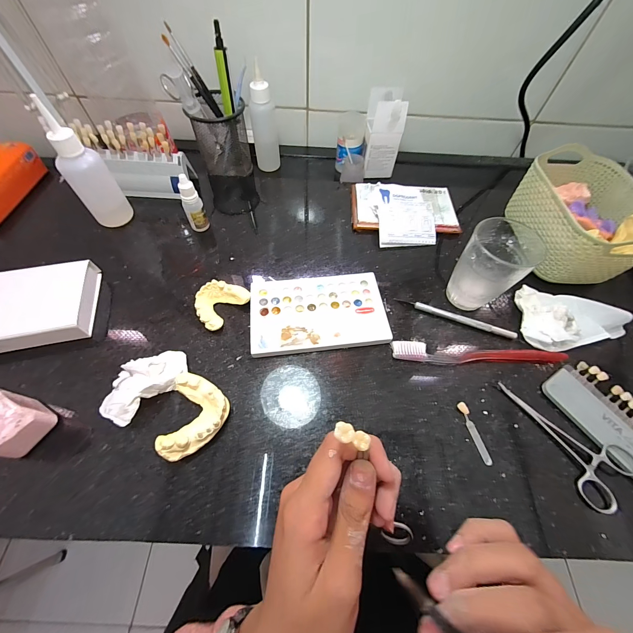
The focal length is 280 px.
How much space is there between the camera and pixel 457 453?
0.26 metres

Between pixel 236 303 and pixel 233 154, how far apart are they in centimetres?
28.6

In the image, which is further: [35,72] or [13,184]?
[13,184]

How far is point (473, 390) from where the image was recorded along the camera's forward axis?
29.4cm

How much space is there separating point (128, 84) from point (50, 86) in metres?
0.10

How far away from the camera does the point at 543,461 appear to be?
26.2cm

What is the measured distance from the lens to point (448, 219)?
0.41 m

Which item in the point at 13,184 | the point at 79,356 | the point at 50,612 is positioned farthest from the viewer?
the point at 50,612

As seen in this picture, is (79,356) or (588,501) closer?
(588,501)

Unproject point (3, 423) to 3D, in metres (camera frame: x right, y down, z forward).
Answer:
(-0.258, 0.088, 0.231)

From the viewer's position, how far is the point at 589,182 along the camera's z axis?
1.283ft

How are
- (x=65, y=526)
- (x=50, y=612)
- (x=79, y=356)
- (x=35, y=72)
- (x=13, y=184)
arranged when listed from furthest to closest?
(x=50, y=612)
(x=13, y=184)
(x=35, y=72)
(x=79, y=356)
(x=65, y=526)

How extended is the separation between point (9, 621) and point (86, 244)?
1.17m

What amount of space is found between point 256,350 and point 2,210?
0.54 meters

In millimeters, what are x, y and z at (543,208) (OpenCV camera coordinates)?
(283, -135, 352)

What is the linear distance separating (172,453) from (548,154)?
0.56 meters

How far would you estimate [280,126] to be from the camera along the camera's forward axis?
52.3 centimetres

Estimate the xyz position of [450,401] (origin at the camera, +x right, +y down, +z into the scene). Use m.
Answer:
(0.136, 0.087, 0.287)

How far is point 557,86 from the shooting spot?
454 mm

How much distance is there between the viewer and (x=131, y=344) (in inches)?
12.06

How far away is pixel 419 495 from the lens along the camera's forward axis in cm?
24.5

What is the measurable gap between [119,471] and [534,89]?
79.2cm

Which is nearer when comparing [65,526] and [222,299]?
[65,526]
